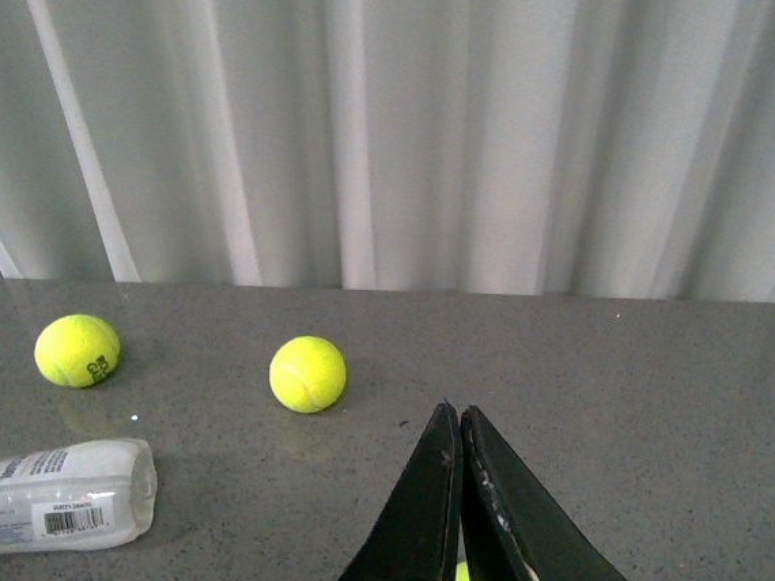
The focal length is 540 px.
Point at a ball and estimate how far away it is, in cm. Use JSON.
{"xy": [79, 346], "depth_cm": 48.6}
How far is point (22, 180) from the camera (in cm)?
61.6
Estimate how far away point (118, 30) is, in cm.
52.4
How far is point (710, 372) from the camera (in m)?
0.547
